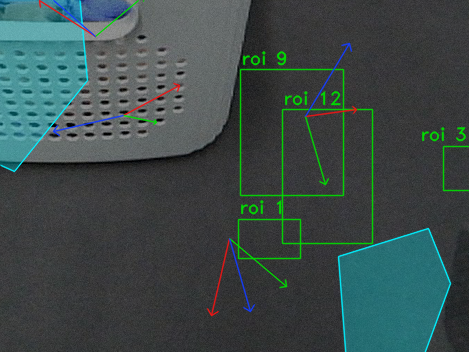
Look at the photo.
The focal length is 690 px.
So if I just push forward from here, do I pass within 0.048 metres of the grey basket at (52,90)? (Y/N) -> N
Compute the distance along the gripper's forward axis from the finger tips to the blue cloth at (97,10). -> 0.317 metres
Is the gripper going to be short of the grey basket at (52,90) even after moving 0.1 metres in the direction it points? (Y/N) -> Y
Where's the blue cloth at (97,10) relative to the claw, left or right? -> left
